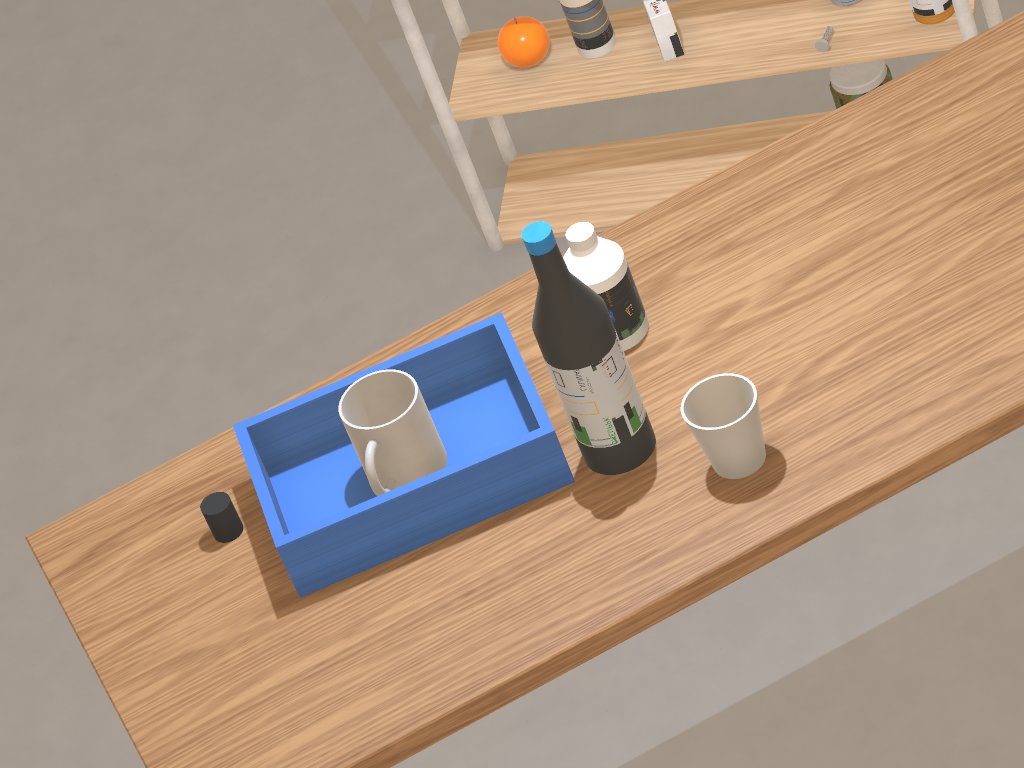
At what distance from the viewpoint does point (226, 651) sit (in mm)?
4109

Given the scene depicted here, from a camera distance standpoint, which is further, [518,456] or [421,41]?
[421,41]

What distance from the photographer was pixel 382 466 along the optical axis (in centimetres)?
416.3

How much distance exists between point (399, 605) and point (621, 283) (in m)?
0.412

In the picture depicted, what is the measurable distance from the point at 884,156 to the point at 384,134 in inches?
67.33

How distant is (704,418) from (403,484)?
1.061 ft

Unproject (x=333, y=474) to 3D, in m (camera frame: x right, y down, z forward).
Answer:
(-0.184, 0.093, 4.246)

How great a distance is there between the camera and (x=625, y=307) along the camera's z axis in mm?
4226

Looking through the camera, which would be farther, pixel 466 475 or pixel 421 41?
pixel 421 41

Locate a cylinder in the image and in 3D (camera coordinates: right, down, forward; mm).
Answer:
[221,517], at (-296, 136, 4200)

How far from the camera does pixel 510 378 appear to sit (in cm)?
427.3

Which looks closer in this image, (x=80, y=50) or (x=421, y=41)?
(x=421, y=41)

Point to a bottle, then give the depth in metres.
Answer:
[607,280], 4.194 metres

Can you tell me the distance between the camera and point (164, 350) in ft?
18.887

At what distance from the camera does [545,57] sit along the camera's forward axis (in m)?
5.585

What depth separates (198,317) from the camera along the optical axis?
18.986ft

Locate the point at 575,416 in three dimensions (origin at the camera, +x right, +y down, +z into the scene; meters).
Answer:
(0.063, 0.032, 4.084)

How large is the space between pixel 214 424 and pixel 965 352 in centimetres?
173.4

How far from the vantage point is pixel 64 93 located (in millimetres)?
6261
